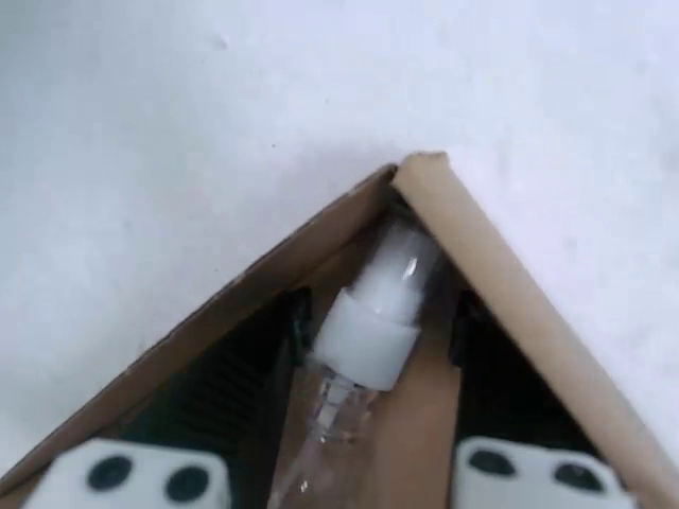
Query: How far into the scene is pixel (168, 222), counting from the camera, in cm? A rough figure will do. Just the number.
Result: 16
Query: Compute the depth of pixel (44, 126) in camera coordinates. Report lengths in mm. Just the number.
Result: 165
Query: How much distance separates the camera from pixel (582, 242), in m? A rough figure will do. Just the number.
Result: 0.12
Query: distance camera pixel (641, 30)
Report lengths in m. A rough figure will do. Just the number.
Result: 0.11
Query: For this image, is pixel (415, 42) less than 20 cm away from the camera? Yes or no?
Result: yes
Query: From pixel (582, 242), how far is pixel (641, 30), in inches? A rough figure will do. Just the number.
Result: 2
